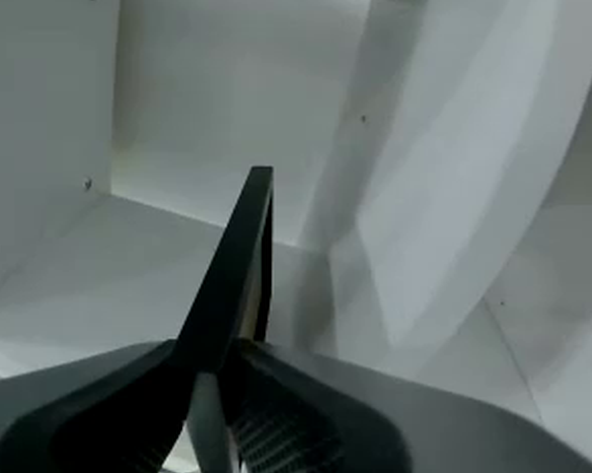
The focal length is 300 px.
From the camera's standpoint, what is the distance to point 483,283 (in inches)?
3.44

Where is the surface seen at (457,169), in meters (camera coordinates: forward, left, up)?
(0.096, -0.052, 0.020)

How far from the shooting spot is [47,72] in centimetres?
14.7

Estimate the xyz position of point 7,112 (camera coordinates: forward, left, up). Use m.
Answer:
(0.124, 0.175, 0.075)

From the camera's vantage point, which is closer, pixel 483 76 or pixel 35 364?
pixel 483 76

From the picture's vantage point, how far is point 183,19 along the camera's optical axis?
0.732 feet

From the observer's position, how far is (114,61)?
228mm

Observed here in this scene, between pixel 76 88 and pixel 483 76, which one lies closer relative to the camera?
pixel 483 76

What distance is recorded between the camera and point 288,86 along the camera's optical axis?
0.859 feet

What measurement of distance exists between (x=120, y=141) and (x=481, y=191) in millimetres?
322

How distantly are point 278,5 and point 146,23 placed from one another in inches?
4.93

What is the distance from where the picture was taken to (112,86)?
236mm

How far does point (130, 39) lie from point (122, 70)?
0.03 m

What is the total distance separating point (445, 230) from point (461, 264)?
0.01 metres

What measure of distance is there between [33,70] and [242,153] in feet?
0.65

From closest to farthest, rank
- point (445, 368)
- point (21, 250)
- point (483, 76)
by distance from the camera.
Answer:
point (483, 76)
point (21, 250)
point (445, 368)

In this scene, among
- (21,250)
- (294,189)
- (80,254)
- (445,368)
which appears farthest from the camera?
(294,189)

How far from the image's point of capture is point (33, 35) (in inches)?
4.77

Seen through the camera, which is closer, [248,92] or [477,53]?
[477,53]

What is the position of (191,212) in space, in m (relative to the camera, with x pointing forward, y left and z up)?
(0.318, 0.112, 0.026)

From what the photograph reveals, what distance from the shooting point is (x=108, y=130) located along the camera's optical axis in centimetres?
25.5

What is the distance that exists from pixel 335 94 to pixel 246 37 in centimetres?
9.6

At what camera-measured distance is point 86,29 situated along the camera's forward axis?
0.553 feet
